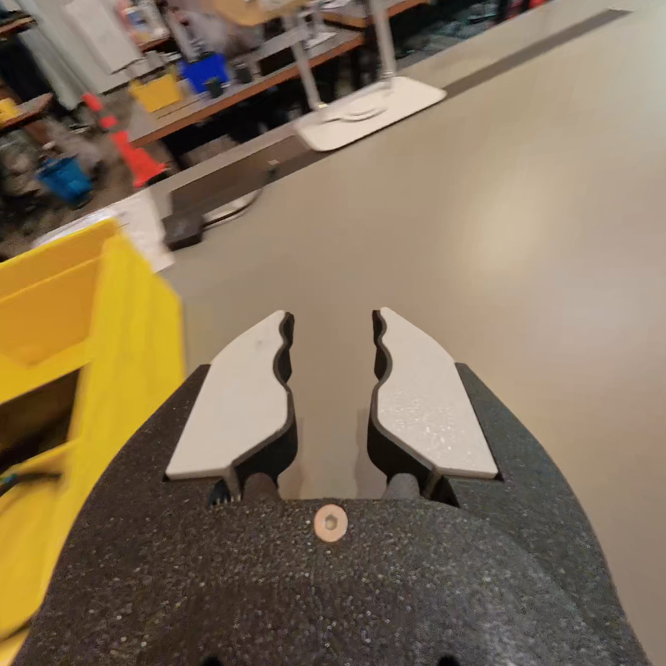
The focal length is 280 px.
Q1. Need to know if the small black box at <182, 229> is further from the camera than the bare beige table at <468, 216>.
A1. Yes

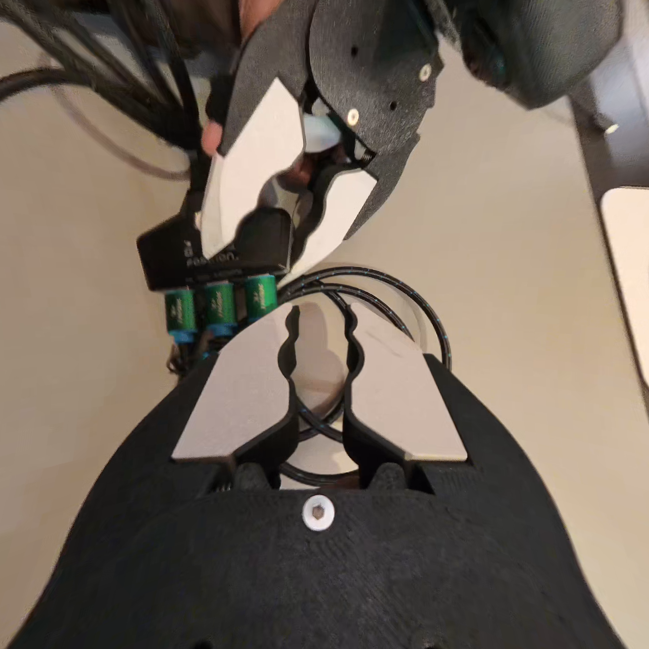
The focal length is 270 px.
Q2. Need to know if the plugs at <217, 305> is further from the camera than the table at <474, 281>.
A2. No

